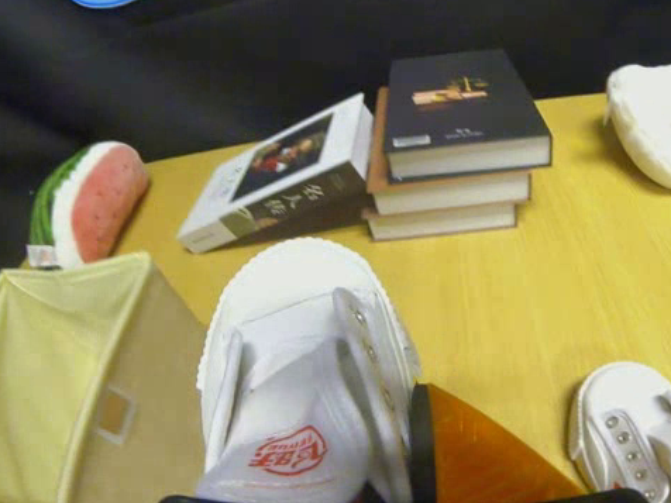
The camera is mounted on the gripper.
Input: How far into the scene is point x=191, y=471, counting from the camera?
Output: 30.2 cm.
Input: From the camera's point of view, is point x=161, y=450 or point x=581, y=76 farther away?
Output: Point x=581, y=76.
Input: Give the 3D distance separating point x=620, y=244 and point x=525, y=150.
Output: 15.2 cm.
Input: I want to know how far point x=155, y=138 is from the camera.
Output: 89.4 cm.
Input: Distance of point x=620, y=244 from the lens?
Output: 40.7 cm.
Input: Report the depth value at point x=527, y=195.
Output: 44.6 cm.
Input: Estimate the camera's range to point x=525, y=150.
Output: 41.0 cm.
